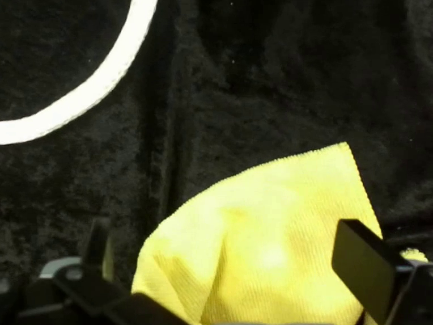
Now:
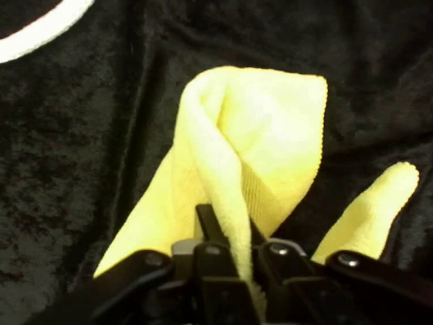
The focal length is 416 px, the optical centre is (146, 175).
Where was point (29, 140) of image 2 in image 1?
[58, 223]
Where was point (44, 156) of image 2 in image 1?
[74, 240]
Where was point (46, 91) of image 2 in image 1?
[76, 168]
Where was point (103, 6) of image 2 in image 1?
[135, 77]
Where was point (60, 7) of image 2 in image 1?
[91, 80]
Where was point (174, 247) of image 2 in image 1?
moved
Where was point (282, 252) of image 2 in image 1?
on the gripper
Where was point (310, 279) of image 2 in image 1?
on the gripper
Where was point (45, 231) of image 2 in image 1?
out of view
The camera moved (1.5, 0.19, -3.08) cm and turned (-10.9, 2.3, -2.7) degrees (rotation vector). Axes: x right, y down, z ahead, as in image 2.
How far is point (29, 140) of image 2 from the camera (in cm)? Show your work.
In image 1: (58, 223)
Lens distortion: small
Without the rotation = (58, 223) rotated by (10.9, -2.3, 2.7) degrees = (40, 139)
Shift in x = 40 - 29 = 11 px
Pixels from centre = 40 - 146 = -106 px
Depth = (focal length * move right - pixels from centre * move ahead) / shift = (416 * 1.5 - (-106) * (-3.08)) / 11 = (624 - 326.48) / 11 = 297.52 / 11 = 27.0 cm
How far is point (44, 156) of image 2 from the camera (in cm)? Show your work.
In image 1: (74, 240)
Lens distortion: small
Without the rotation = (74, 240) rotated by (10.9, -2.3, 2.7) degrees = (56, 157)
Shift in x = 56 - 44 = 12 px
Pixels from centre = 56 - 146 = -90 px
Depth = (focal length * move right - pixels from centre * move ahead) / shift = (416 * 1.5 - (-90) * (-3.08)) / 12 = (624 - 277.2) / 12 = 346.8 / 12 = 28.9 cm
